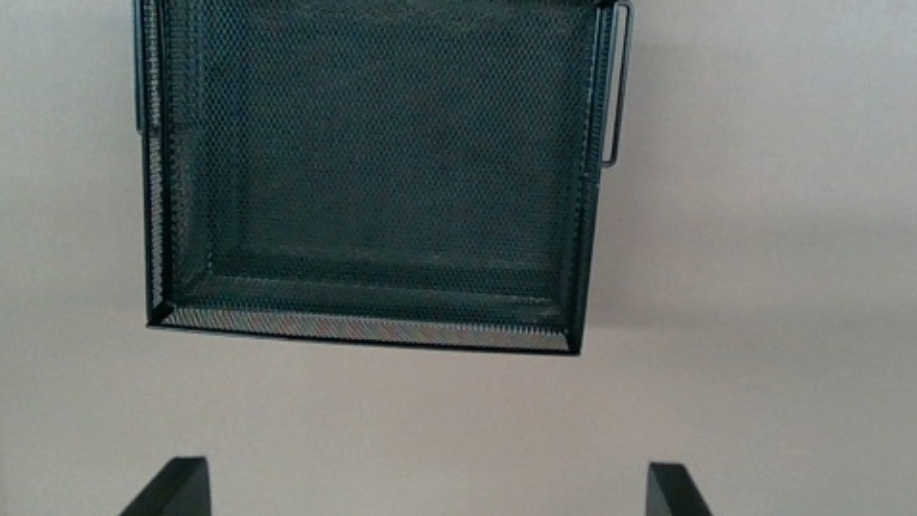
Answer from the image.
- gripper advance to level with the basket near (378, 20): 14.8 in.
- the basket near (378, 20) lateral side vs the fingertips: Left.
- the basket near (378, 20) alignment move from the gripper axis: Left 2.4 in / up 5.9 in.
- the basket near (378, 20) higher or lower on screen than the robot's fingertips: Higher.
